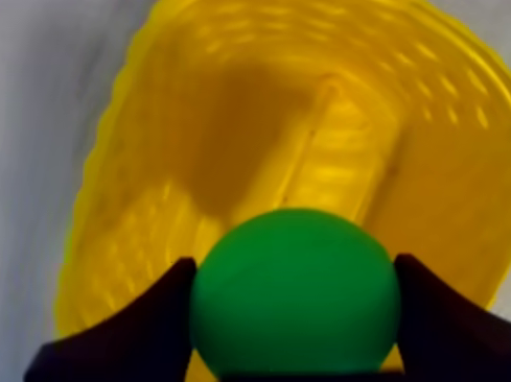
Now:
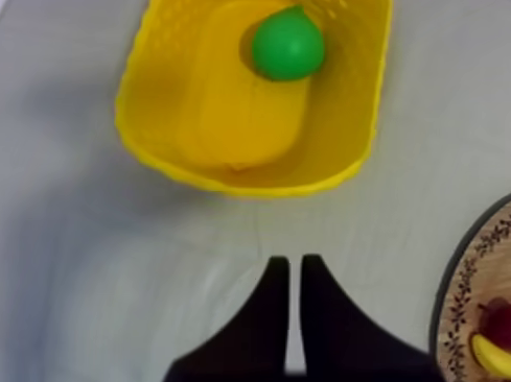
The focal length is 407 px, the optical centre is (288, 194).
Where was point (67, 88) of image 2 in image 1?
[12, 139]
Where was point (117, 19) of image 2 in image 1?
[85, 33]
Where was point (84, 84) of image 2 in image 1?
[34, 138]
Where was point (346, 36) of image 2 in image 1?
[461, 167]
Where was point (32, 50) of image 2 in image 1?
out of view
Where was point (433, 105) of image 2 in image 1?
out of view
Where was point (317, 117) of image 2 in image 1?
hidden
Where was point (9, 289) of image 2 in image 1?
out of view
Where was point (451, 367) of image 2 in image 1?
out of view
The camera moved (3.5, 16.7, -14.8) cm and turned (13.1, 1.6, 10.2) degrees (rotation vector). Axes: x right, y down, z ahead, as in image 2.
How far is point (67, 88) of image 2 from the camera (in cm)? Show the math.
Match in image 1: (12, 139)
Lens distortion: too large to triangulate
Estimated depth ≈ 38.2 cm
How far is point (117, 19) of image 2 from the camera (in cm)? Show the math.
Match in image 1: (85, 33)
Lens distortion: too large to triangulate
Estimated depth ≈ 38.9 cm
